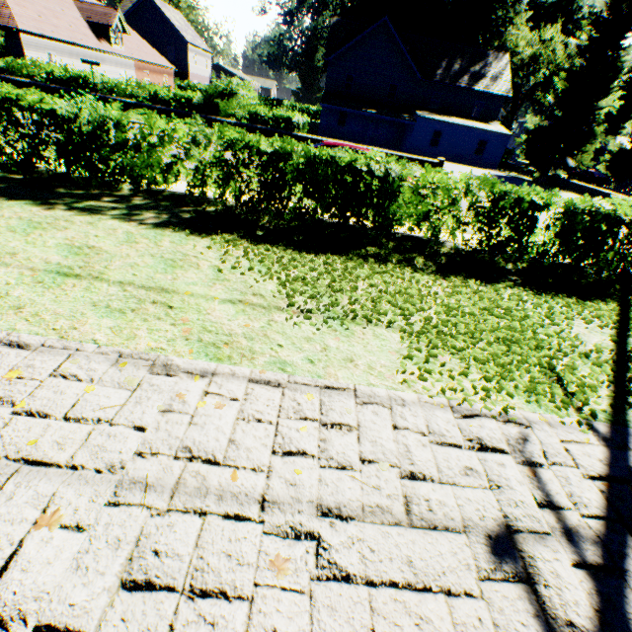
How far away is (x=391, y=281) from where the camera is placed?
6.10 m

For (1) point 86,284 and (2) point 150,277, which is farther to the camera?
(2) point 150,277

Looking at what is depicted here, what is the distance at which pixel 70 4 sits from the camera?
96.2 feet

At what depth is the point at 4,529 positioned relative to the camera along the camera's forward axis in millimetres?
2010

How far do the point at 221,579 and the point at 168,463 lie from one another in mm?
927

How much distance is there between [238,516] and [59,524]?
3.75 feet

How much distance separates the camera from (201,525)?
2.21 meters

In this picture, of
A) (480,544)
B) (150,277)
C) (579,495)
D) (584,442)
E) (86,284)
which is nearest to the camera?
(480,544)

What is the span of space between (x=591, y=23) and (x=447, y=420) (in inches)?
1564

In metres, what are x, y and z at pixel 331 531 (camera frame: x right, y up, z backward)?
(0.11, -1.58, -2.32)

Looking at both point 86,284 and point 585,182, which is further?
point 585,182

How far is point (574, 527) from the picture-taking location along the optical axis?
2.65 m

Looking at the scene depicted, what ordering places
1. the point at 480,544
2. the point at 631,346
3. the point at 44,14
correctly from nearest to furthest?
the point at 480,544 → the point at 631,346 → the point at 44,14

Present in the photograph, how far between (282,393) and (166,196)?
22.8 feet

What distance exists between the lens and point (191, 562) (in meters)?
2.03

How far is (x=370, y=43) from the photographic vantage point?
33500 mm

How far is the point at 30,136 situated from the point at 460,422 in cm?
999

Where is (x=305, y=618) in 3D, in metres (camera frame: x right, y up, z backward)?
(-0.06, -1.82, -1.90)

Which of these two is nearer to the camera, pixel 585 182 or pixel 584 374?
pixel 584 374

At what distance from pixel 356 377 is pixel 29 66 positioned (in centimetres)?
2975

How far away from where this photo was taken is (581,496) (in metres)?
2.91

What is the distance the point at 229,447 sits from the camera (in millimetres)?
2723

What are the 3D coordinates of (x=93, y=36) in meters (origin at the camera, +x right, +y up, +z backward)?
(-20.68, 26.00, -29.34)
